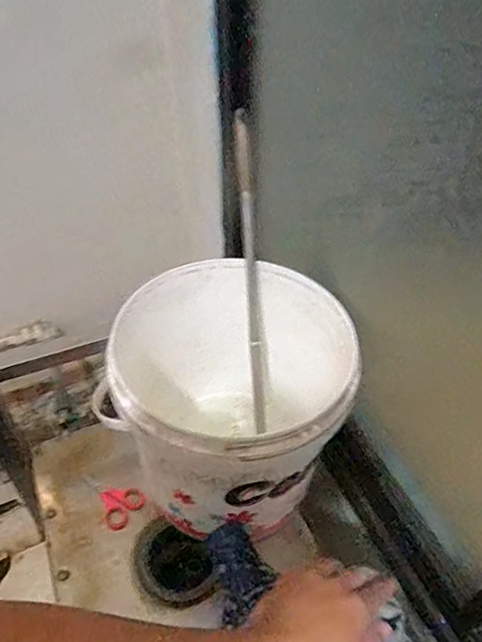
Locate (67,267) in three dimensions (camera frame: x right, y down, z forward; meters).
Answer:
(-0.376, -0.116, 1.102)

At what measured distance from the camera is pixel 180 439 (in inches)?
21.37

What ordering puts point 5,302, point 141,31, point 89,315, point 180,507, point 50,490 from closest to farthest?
point 180,507 < point 50,490 < point 141,31 < point 5,302 < point 89,315

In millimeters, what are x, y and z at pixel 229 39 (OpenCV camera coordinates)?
(-17, -416, 749)

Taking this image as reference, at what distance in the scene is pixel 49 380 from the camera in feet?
4.117

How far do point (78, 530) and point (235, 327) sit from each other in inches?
15.26

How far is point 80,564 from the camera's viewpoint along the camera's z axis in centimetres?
73.4

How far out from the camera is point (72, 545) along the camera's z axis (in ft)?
2.446

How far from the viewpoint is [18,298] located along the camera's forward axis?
1072 millimetres

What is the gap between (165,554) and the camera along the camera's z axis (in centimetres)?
73.8

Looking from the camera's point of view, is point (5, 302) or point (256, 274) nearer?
point (256, 274)

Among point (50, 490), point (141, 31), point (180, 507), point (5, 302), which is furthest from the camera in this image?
point (5, 302)

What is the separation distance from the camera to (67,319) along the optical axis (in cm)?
116.4

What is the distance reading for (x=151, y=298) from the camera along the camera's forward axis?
743mm

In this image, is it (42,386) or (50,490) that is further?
(42,386)

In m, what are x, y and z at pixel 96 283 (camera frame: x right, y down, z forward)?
(-0.331, -0.086, 1.161)

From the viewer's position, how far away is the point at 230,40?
75.1 cm

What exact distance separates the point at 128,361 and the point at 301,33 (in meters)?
0.538

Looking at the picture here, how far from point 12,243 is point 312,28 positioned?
28.59 inches

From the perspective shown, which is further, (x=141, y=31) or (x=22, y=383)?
(x=22, y=383)

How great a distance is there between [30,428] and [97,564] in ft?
2.206

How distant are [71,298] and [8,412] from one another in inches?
14.18

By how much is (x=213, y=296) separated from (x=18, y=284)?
0.515 metres
